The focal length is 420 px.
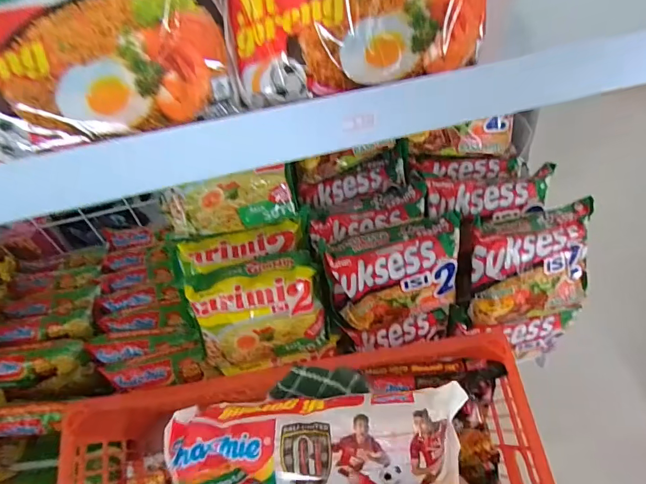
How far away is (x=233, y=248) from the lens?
1.505 ft

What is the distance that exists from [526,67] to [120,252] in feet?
1.798

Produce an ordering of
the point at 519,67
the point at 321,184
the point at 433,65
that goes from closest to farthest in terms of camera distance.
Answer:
the point at 433,65, the point at 519,67, the point at 321,184

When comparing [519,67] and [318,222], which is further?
[318,222]

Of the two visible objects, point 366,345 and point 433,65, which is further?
point 366,345

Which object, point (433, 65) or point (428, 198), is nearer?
point (433, 65)

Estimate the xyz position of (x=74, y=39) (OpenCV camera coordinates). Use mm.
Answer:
(-104, -85, 174)

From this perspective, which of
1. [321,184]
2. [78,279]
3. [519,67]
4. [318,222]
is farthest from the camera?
[78,279]

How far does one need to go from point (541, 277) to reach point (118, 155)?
402 mm

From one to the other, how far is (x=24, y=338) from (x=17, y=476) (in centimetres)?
15.2

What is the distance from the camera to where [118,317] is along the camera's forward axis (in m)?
0.521

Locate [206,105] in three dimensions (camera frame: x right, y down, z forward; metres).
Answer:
(-0.055, -0.065, 0.198)

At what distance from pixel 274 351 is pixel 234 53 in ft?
1.037

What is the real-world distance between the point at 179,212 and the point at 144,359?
17.9 cm

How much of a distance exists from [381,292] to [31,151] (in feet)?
1.055

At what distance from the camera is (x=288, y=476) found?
0.574ft

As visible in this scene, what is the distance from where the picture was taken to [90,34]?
175 millimetres

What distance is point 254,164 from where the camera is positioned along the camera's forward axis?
0.707 feet

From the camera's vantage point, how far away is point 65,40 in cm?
17.4

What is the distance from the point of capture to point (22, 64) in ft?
0.565

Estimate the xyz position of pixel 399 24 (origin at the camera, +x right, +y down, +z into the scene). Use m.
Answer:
(0.035, -0.099, 0.190)

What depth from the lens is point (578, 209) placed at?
441 millimetres

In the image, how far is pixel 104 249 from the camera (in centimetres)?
60.9
